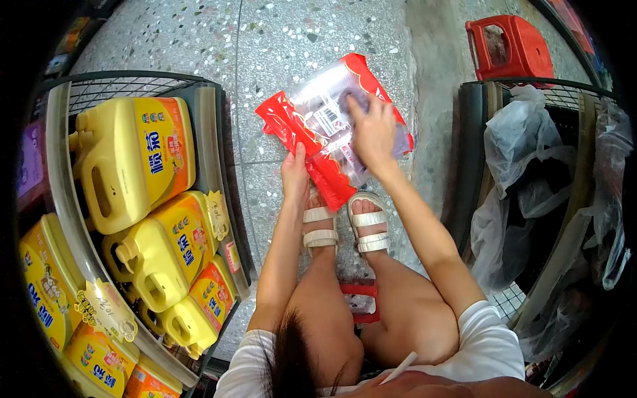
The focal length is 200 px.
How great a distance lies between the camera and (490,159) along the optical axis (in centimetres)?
35.3

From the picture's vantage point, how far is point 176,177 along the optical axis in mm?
322

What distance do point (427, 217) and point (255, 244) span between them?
54.1cm

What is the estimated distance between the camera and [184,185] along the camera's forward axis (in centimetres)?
35.2

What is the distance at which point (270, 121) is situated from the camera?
0.393 metres

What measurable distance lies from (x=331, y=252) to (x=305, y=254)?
16.9 cm

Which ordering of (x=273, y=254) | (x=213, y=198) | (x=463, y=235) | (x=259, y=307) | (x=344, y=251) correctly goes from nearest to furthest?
(x=259, y=307), (x=273, y=254), (x=213, y=198), (x=463, y=235), (x=344, y=251)

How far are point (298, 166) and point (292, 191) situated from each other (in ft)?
0.171

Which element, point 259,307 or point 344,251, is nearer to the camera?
point 259,307

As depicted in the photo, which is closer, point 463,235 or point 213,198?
point 213,198

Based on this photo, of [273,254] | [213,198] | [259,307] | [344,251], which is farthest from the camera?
[344,251]

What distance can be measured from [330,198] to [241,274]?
0.347m

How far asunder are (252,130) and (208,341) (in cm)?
57.1

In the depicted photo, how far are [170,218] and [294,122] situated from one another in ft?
1.014

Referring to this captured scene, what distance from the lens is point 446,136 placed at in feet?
1.696

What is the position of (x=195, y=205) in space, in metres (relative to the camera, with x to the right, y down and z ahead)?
(-0.287, 0.007, 0.374)

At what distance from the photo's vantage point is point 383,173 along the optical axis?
34.6 centimetres

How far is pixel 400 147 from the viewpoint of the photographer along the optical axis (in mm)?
405

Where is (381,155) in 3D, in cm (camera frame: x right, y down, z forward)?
(9.2, -8.1, 33.8)

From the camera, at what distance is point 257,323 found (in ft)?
0.933

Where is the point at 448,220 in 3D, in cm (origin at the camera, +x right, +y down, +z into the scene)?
(40.5, 6.2, 60.0)

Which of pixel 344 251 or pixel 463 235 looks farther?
pixel 344 251

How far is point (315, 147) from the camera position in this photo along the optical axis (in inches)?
15.84
